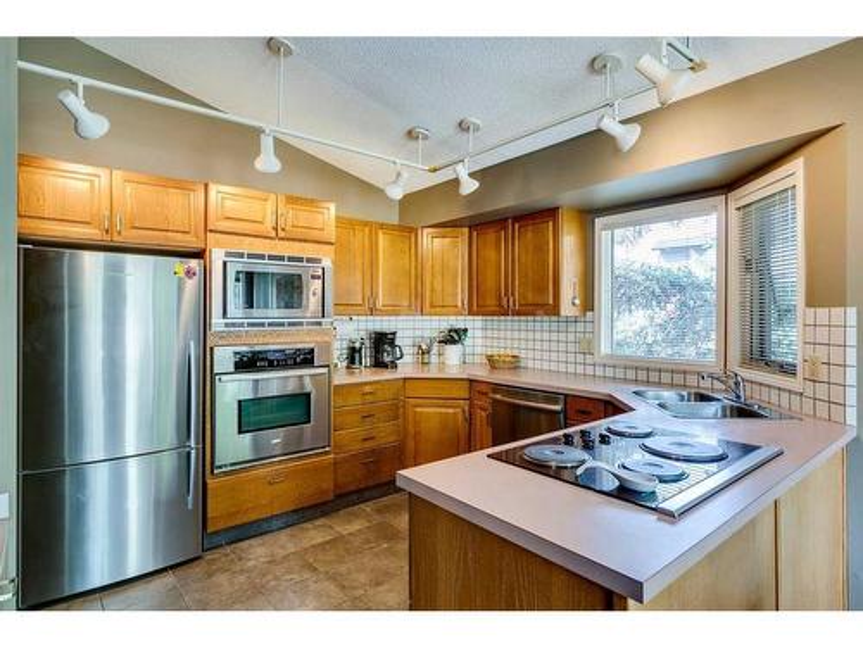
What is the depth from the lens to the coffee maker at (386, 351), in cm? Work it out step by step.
Opposite edges: (386, 330), (386, 368)
Real size parallel to the image plane ≈ 32.0 cm
Size in the image = 368 - 330 = 38 px
Focal length ≈ 450 px
Depth = focal length × real size / size in the image = 450 × 32.0 / 38 = 378.9 cm
